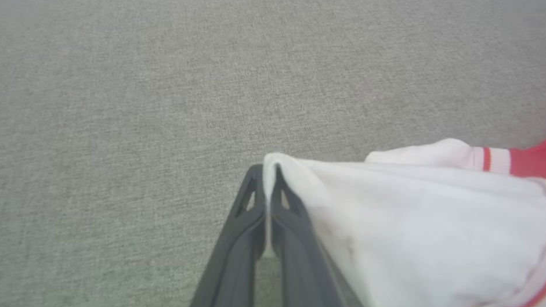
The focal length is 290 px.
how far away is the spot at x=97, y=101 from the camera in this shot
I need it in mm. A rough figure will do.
180 millimetres
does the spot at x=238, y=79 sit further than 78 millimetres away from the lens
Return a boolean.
True
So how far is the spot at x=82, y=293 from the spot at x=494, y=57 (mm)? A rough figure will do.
298 millimetres
